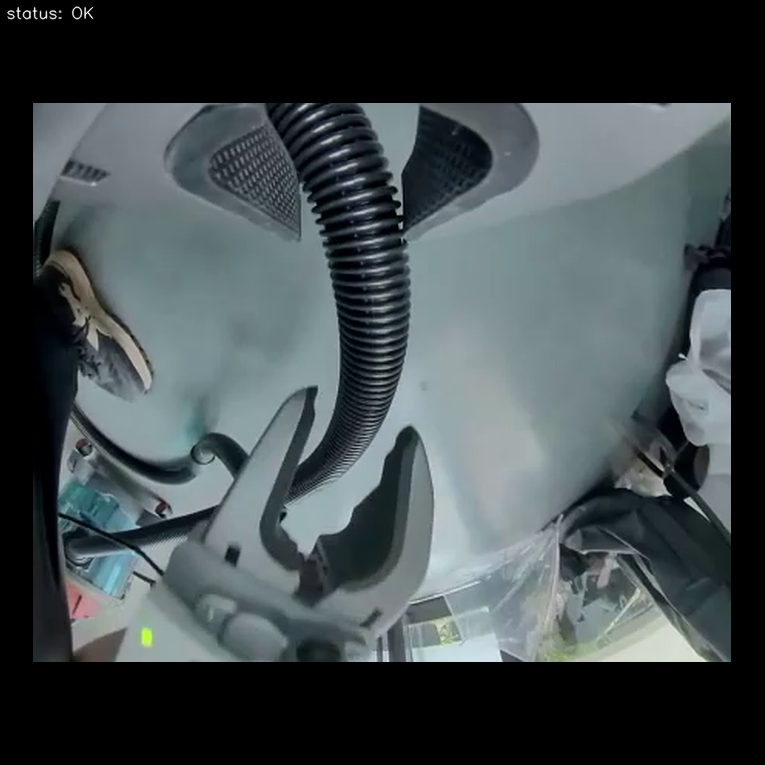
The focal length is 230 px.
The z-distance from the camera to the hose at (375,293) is 0.105 meters.
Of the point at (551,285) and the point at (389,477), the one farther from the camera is the point at (551,285).
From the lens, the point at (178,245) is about 0.204 meters away.
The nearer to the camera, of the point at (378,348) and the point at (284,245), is the point at (378,348).
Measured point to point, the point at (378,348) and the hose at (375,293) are 0.028 meters apart.
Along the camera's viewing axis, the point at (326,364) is 0.324 meters out.
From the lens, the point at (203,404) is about 0.330 meters away.
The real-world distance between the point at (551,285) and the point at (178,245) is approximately 0.535 meters.
